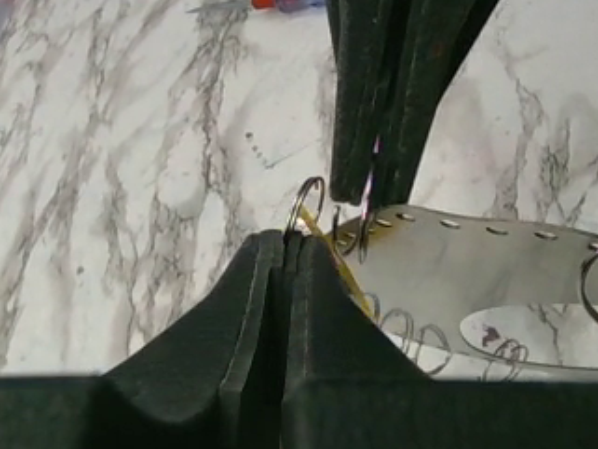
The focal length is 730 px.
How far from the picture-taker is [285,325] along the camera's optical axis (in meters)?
0.122

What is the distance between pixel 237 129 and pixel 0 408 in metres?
0.485

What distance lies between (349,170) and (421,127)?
0.017 meters

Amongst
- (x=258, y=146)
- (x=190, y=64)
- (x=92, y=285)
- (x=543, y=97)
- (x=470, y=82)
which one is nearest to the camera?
(x=543, y=97)

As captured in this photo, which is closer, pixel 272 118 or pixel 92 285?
pixel 272 118

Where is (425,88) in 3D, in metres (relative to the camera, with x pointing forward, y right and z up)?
(0.139, 0.025, 0.026)

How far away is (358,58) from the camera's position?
138 millimetres

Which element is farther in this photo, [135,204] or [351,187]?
[135,204]

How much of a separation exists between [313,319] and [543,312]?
258 mm

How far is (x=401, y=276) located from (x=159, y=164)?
0.409 m

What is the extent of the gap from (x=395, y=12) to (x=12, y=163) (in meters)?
0.621

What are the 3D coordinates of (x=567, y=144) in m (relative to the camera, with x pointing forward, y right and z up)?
(0.359, 0.134, 0.040)

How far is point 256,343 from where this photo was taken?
95mm

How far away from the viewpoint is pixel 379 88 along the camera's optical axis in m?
0.141

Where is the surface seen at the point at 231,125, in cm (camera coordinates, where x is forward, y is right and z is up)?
(51.8, -4.7, 7.1)

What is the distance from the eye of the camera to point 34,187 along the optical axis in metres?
0.642

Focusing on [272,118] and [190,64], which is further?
[190,64]

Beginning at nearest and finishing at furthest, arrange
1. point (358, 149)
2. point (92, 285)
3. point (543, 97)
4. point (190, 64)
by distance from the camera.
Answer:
point (358, 149), point (543, 97), point (92, 285), point (190, 64)

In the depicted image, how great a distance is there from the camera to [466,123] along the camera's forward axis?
0.401 metres

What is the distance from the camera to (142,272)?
50.8 centimetres

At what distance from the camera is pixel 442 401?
0.112ft

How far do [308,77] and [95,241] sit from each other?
204mm

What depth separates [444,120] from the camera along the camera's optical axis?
1.347 feet
